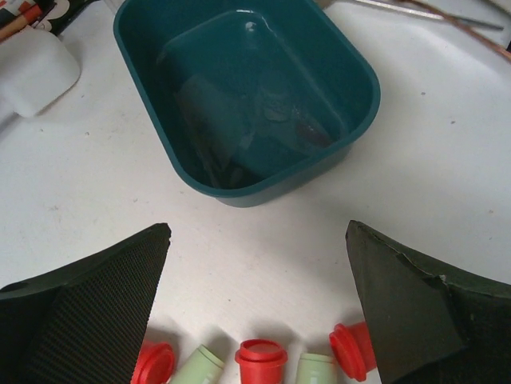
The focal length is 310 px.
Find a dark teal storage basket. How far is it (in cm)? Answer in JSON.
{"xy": [259, 95], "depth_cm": 30.9}
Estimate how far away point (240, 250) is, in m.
0.261
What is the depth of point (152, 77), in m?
0.311
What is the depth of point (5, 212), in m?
0.308
